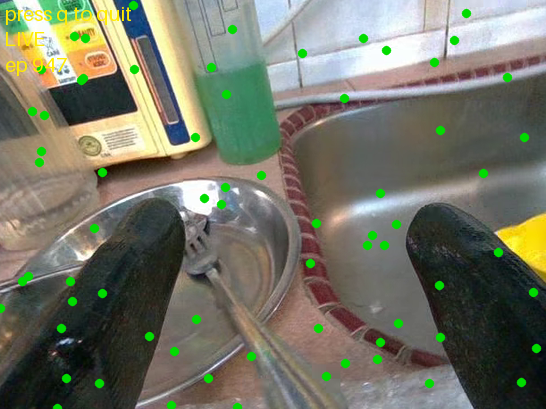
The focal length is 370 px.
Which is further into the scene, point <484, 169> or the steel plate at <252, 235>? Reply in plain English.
Of point <484, 169> and the steel plate at <252, 235>, the more distant from the viewpoint is point <484, 169>.
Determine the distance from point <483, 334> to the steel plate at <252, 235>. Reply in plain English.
From point <483, 334> to the steel plate at <252, 235> it is 160 mm.
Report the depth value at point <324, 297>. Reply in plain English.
The z-distance from the camera to point <324, 297> is 187 mm.
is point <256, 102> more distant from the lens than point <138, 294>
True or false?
True.
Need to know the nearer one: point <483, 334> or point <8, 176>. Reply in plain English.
Checking point <483, 334> against point <8, 176>, the one with less depth is point <483, 334>.
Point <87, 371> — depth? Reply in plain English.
Point <87, 371> has a depth from the camera of 57 mm.
